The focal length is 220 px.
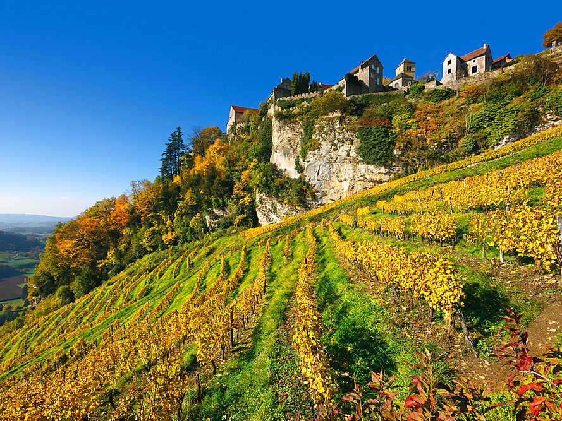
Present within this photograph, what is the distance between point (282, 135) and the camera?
149 ft

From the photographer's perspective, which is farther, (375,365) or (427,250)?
(427,250)

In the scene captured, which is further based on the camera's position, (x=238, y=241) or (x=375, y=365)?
(x=238, y=241)

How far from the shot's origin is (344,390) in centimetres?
523

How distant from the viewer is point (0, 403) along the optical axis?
8.02 m

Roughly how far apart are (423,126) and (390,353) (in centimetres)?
3692

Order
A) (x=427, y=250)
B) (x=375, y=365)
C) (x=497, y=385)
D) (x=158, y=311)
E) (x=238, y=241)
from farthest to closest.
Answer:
(x=238, y=241) > (x=158, y=311) > (x=427, y=250) > (x=375, y=365) > (x=497, y=385)

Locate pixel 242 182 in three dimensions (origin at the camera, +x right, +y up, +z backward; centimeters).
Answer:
(-836, 620, -4822)

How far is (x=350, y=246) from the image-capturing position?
11207mm

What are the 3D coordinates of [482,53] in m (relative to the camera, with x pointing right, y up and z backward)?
(37.30, 29.09, -40.19)

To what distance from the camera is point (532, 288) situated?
6.10 meters

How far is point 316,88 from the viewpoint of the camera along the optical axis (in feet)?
164

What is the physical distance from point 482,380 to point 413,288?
2280mm

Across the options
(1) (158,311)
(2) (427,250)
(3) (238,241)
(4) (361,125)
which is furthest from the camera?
(4) (361,125)

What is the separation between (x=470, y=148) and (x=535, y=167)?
2153 centimetres

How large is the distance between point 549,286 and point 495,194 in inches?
240

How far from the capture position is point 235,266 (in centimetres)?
2222

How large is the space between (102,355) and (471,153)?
1619 inches

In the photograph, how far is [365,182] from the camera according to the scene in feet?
118

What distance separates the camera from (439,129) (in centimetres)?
3203

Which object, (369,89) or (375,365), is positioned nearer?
(375,365)

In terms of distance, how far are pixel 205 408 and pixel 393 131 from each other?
3953 centimetres

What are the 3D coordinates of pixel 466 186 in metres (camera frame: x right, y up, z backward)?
(12.42, 1.61, -14.50)
